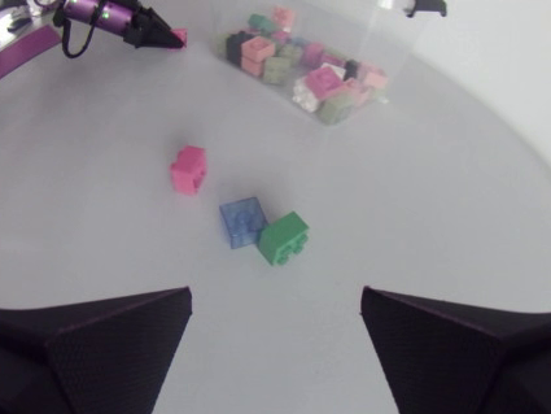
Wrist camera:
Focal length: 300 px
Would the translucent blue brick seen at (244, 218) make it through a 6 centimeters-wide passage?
Yes.
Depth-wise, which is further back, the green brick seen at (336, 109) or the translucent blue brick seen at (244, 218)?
The green brick.
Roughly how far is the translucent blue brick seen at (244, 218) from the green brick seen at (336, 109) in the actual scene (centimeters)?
Approximately 17.1 centimeters.
